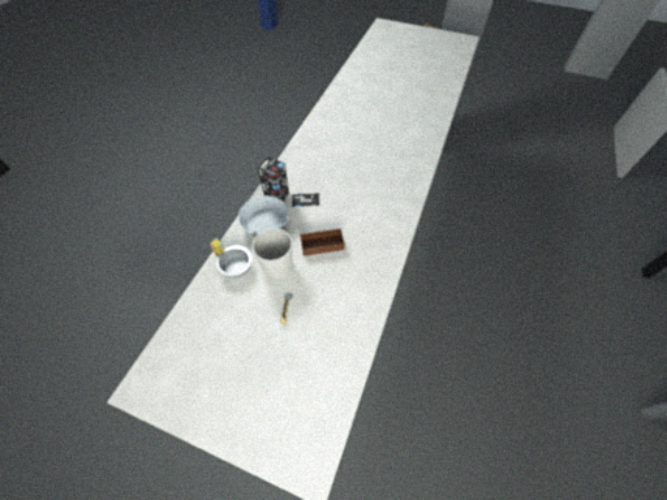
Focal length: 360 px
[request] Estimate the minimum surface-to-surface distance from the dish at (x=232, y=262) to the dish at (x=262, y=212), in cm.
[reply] ~4.7 cm.
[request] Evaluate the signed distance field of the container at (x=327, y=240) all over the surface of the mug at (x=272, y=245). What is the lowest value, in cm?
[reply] ~2.9 cm.
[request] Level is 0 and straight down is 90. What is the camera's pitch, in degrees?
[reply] ~56°.
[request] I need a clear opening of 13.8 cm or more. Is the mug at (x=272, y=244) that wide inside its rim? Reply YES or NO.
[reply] NO.
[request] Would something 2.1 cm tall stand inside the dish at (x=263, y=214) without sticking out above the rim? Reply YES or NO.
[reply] YES.
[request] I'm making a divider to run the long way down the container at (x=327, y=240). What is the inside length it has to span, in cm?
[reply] ~11.3 cm.
